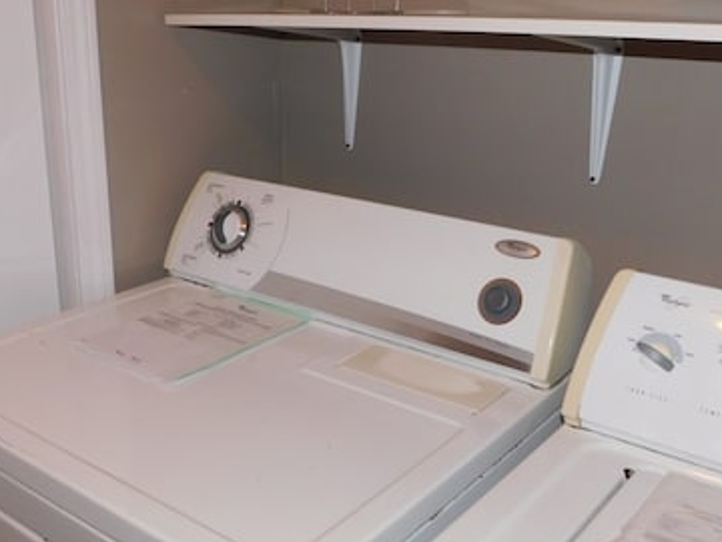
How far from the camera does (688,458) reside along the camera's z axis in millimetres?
1058

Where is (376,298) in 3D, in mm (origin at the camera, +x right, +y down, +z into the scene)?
(26, 46, 1391)

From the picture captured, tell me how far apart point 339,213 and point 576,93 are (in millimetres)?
486

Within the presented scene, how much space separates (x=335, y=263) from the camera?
1445 millimetres

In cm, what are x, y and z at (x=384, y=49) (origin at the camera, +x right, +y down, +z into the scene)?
(5, -47, 172)

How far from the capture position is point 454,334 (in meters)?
1.30

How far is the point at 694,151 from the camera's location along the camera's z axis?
4.52 feet

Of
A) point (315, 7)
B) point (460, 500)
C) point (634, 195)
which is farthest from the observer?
point (315, 7)

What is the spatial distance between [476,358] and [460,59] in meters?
0.65

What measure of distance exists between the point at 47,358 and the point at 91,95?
0.51 metres

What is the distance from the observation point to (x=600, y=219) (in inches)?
59.4

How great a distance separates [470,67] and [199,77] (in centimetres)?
57

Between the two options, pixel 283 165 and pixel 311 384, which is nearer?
pixel 311 384

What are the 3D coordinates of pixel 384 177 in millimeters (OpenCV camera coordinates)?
(51, -206, 1789)

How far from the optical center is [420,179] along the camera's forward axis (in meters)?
1.73

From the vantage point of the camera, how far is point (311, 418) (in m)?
1.13

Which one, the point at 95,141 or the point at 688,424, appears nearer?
the point at 688,424

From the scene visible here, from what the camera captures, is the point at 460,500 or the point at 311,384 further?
the point at 311,384

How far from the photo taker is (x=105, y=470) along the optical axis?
990 millimetres

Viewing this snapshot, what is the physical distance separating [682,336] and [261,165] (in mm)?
1115

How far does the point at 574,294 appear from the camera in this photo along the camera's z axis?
1250 mm

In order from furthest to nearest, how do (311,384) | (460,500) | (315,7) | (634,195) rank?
(315,7) → (634,195) → (311,384) → (460,500)

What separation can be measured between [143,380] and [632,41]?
984 mm
